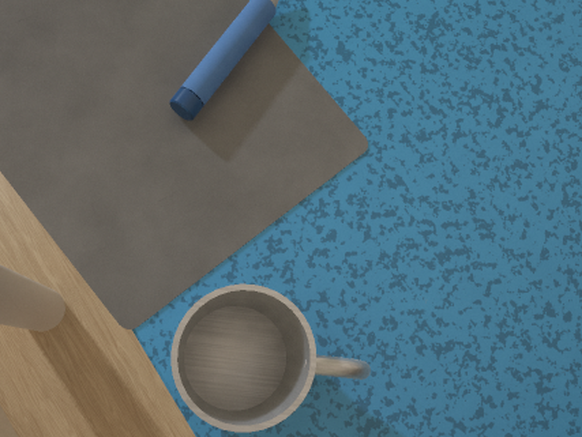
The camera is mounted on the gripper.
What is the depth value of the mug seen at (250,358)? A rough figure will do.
About 13 in
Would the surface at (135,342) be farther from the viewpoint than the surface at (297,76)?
Yes
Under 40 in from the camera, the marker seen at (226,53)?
Yes
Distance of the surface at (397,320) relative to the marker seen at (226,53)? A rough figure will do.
About 8 in
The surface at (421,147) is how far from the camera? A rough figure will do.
About 15 in
